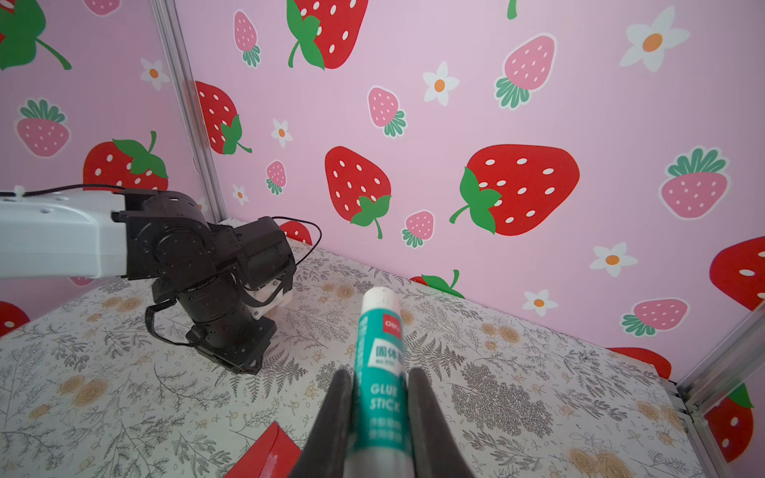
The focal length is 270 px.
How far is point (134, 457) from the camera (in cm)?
33.9
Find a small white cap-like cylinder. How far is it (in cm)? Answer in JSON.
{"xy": [381, 297], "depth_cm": 10.7}
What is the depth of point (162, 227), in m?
0.236
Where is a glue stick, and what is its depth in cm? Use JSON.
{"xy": [378, 455], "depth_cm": 6.3}
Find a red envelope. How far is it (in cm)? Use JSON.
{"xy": [269, 460], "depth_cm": 34.4}
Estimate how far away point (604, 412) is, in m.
0.420
